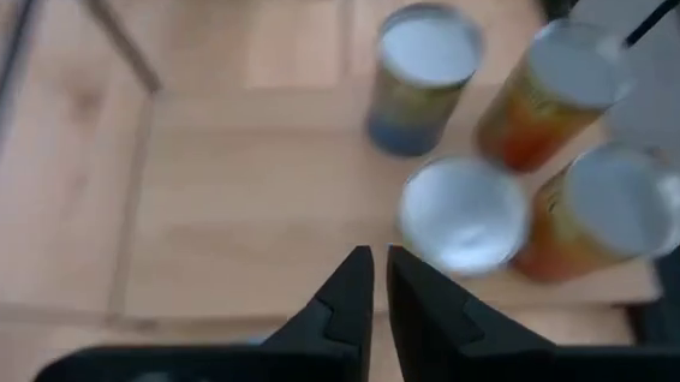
Q1. What is the Euclidean distance between the spot at pixel x=637, y=191 and the spot at pixel x=620, y=117? Answer in centimeters.
A1. Approximately 148 centimeters.

Q2. What's the range from the camera to the spot at pixel x=380, y=244? Answer in centimeters.
A2. The depth is 30 centimeters.

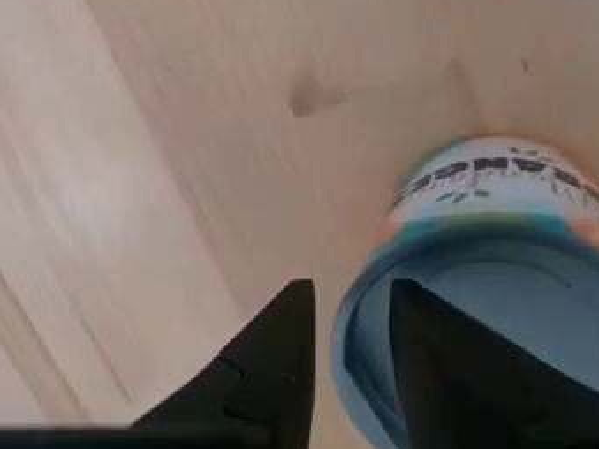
Q3. What is the Euclidean distance between the spot at pixel x=103, y=198 and the spot at pixel x=133, y=384? Answer in centimeters.
A3. Approximately 8 centimeters.

Q4. What's the range from the camera to the spot at pixel x=23, y=419? Answer in centimeters.
A4. The depth is 26 centimeters.

